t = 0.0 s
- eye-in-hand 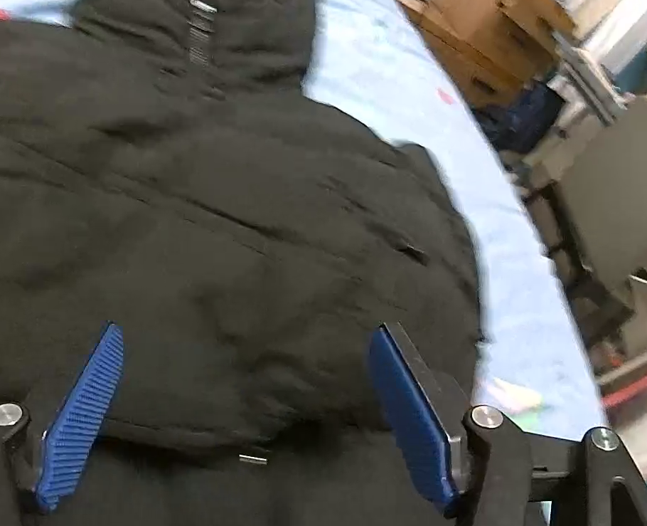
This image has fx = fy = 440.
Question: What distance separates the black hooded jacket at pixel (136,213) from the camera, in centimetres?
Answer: 20.9 centimetres

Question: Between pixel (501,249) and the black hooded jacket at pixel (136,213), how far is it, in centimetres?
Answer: 52.3 centimetres

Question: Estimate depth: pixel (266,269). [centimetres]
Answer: 23.6 centimetres

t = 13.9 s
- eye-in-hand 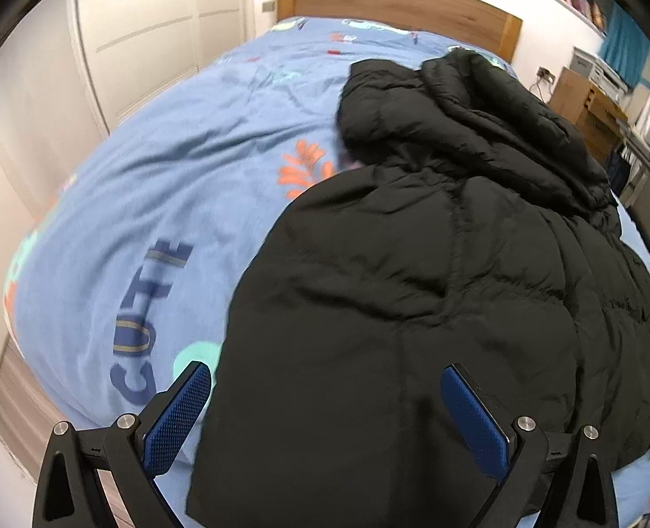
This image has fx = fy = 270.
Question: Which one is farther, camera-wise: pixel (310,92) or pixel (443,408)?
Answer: Pixel (310,92)

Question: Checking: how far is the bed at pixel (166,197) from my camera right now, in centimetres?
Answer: 27.0 centimetres

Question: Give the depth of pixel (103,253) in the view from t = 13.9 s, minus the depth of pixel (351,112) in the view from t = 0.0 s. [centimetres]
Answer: -33.9 centimetres

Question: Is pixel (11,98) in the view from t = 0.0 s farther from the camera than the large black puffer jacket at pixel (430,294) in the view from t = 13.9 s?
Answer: Yes

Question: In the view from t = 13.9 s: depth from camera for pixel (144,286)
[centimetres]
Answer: 20.7 centimetres

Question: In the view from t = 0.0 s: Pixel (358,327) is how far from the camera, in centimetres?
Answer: 25.2 centimetres

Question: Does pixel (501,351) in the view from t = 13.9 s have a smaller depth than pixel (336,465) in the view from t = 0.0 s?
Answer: Yes

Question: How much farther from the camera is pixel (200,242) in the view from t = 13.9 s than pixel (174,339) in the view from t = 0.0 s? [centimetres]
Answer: 5.4 centimetres

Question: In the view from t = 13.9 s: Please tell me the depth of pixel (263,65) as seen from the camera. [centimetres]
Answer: 54.8 centimetres

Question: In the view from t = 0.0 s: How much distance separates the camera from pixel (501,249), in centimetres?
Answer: 59.7 centimetres

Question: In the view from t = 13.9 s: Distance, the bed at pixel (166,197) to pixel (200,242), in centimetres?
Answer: 8.3 centimetres

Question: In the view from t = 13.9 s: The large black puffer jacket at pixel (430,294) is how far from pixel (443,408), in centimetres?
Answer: 7.3 centimetres

